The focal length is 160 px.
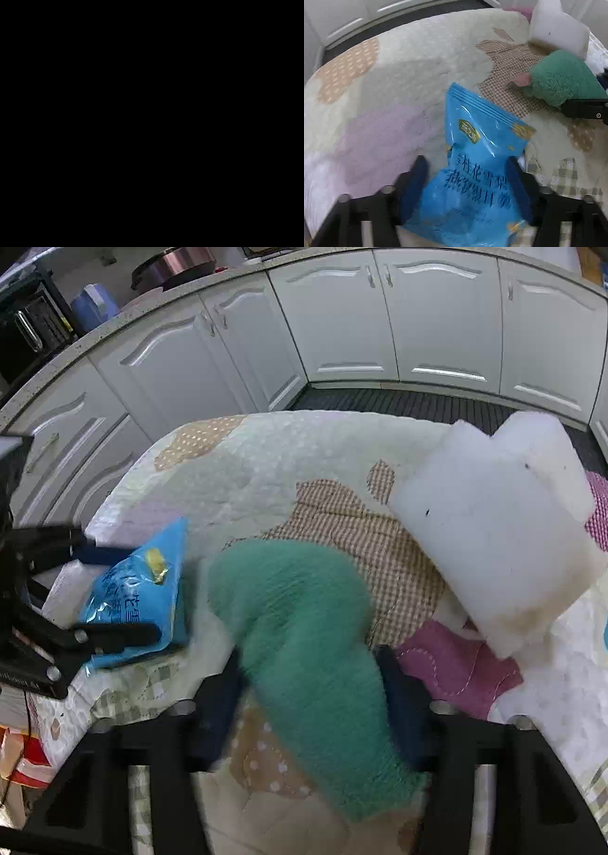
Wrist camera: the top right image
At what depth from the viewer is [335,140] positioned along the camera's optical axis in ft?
0.423

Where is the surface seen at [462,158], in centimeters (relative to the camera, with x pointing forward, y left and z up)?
(10.9, -0.4, -2.4)

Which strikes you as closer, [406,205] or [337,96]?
[406,205]

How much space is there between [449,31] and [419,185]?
18.6 cm

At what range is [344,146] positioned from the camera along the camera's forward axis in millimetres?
128

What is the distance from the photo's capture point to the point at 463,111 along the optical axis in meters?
0.119

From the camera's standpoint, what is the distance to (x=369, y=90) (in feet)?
0.493

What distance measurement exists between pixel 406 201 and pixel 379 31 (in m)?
1.267

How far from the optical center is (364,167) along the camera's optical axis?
0.399 ft

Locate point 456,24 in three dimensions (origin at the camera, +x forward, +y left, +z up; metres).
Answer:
(0.195, 0.002, 0.142)

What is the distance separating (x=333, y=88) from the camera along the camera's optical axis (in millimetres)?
151

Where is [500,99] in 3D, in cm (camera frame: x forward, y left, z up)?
(14.8, -4.2, 2.3)

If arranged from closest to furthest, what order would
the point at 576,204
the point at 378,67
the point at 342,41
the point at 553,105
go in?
the point at 576,204 < the point at 553,105 < the point at 378,67 < the point at 342,41

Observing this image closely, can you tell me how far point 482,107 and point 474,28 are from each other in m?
0.140

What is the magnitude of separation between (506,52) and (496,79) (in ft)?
0.162

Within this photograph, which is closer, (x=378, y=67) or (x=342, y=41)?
(x=378, y=67)

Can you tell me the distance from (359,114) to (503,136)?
13.9 centimetres

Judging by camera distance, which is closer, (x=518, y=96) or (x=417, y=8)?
(x=518, y=96)

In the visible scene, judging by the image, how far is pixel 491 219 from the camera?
0.310ft

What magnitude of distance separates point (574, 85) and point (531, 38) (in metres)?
0.092

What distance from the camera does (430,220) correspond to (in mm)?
92

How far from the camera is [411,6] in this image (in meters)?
0.996

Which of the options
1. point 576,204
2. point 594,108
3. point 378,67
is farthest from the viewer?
point 378,67
